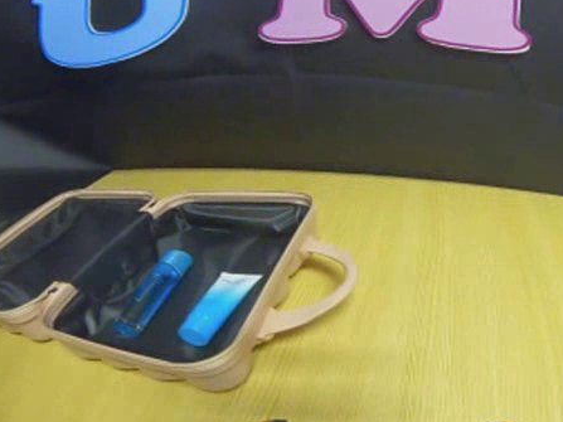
(1) Distance between the blue bottle at pixel (153, 277) and the blue tube at pixel (218, 307) please
Solution: approximately 0.100 metres
(2) Distance between the beige suitcase at pixel (174, 369) and the point at (198, 251) please
Solution: approximately 0.221 metres
(3) Distance between the point at (307, 203) and the round wooden table at pixel (476, 325) please
Solution: approximately 0.253 metres
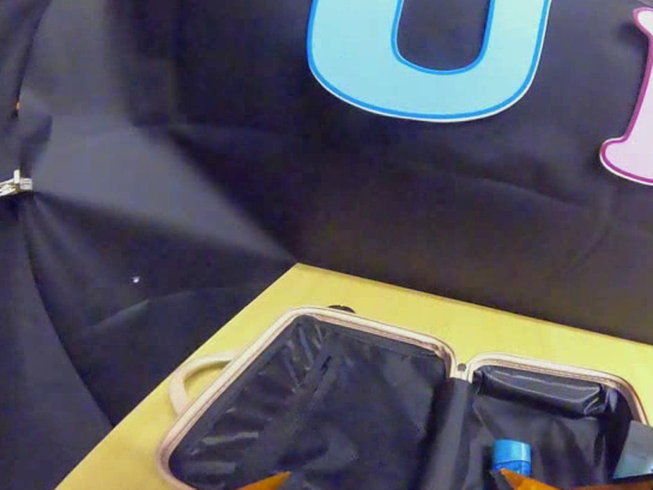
(4) Distance between the suitcase at pixel (360, 328) and the blue-capped bottle at pixel (513, 455) please
Solution: approximately 0.244 metres
(5) Distance between the point at (337, 137) and the point at (176, 233) please
Solution: approximately 0.336 metres
(6) Distance between the point at (209, 185) and the point at (634, 147) please
Solution: approximately 0.625 metres
